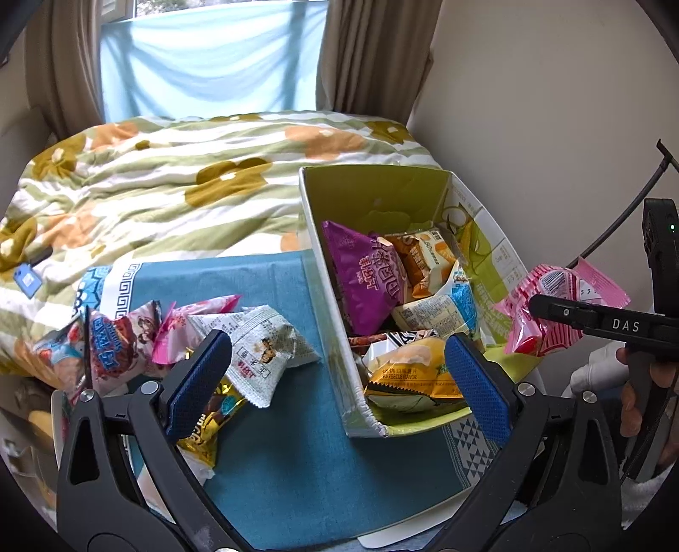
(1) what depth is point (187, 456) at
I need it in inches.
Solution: 7.0
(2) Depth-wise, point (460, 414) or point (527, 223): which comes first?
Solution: point (460, 414)
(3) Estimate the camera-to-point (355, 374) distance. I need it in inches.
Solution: 6.7
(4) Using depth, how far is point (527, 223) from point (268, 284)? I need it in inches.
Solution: 31.5
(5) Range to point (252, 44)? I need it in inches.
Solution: 35.5
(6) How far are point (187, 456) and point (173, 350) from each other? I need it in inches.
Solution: 4.7
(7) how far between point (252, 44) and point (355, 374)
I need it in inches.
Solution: 56.3
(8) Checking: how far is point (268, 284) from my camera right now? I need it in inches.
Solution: 14.0
